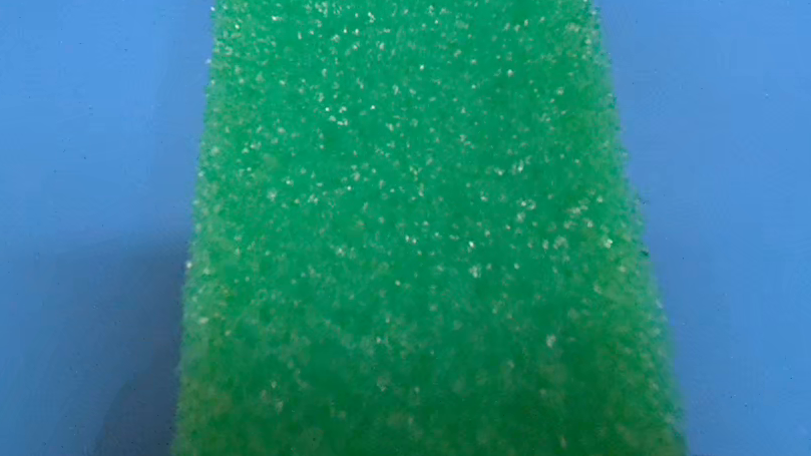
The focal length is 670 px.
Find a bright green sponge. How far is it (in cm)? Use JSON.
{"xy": [414, 284], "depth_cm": 9.3}
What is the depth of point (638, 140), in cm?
12.6
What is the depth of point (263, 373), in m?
0.088
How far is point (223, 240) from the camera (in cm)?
9.6
